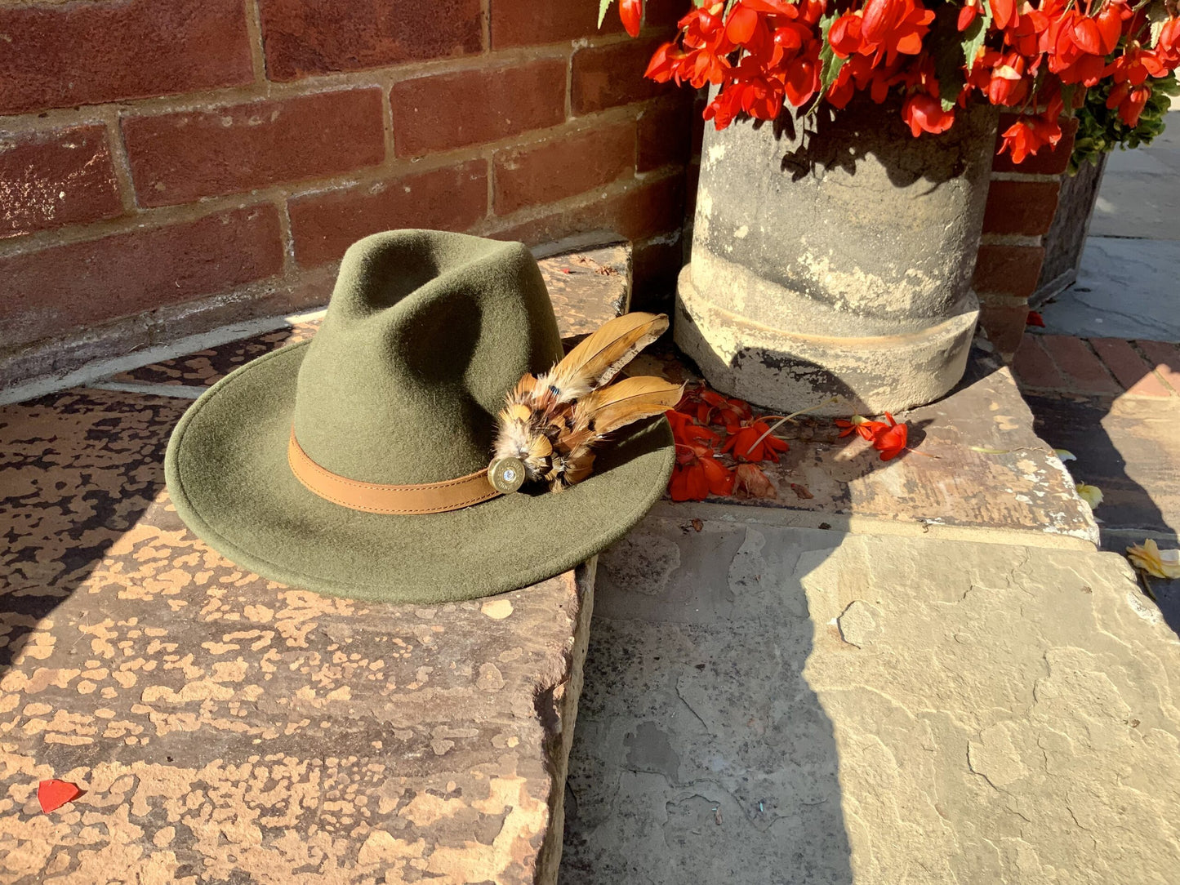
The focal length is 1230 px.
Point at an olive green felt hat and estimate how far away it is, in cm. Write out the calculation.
Location: (402, 432)
Edges: (166, 471), (661, 418)
Span in pixels = sqrt((661 - 166)^2 + (471 - 418)^2) = 498 px
Actual span ≈ 31.1 cm
Distance = focal length * actual span / span in pixels = 1230 * 31.1 / 498 = 76.8 cm
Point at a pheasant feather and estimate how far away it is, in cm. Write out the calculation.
Location: (578, 407)
Edges: (493, 482), (665, 325)
Span in pixels = sqrt((665 - 493)^2 + (482 - 325)^2) = 233 px
Actual span ≈ 15.0 cm
Distance = focal length * actual span / span in pixels = 1230 * 15.0 / 233 = 79.2 cm
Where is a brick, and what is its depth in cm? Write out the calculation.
Location: (252, 145)
Edges: (132, 164), (382, 124)
Span in pixels = sqrt((382 - 132)^2 + (164 - 124)^2) = 253 px
Actual span ≈ 19.8 cm
Distance = focal length * actual span / span in pixels = 1230 * 19.8 / 253 = 96.3 cm
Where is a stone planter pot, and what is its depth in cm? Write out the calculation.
Location: (835, 260)
Edges: (708, 380), (991, 111)
Span in pixels = sqrt((991 - 708)^2 + (380 - 111)^2) = 390 px
Actual span ≈ 34.1 cm
Distance = focal length * actual span / span in pixels = 1230 * 34.1 / 390 = 107.5 cm
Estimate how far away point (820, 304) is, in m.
1.078
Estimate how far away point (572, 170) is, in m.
1.200
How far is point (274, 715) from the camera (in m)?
0.691
